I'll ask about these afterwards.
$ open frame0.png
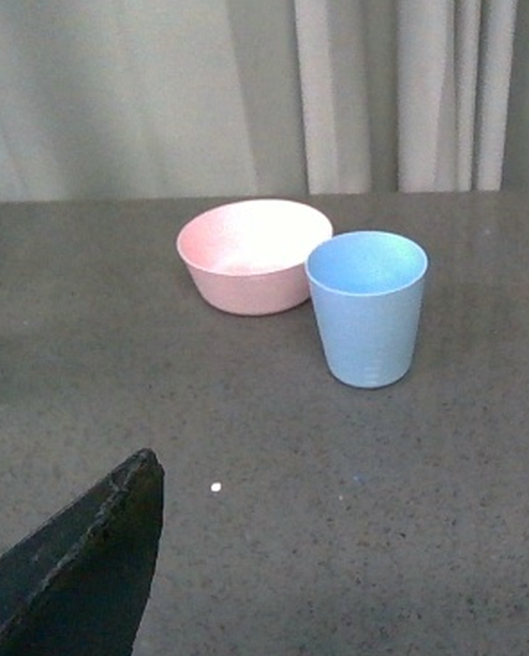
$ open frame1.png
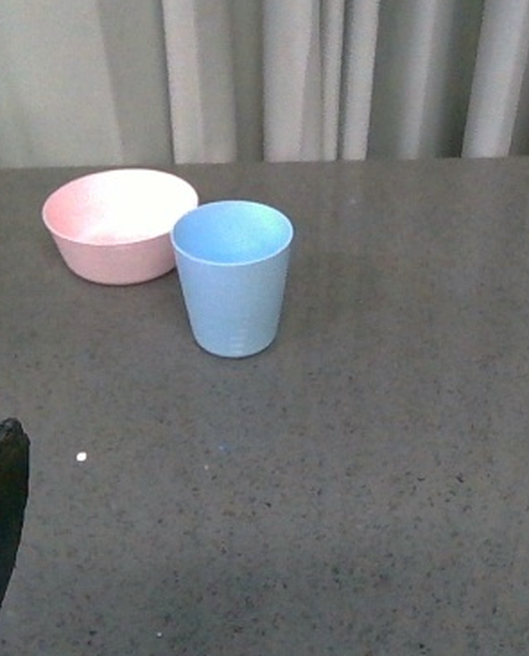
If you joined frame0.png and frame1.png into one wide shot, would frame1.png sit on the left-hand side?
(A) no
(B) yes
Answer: (A) no
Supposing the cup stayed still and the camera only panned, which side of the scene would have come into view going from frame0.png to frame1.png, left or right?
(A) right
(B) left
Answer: (A) right
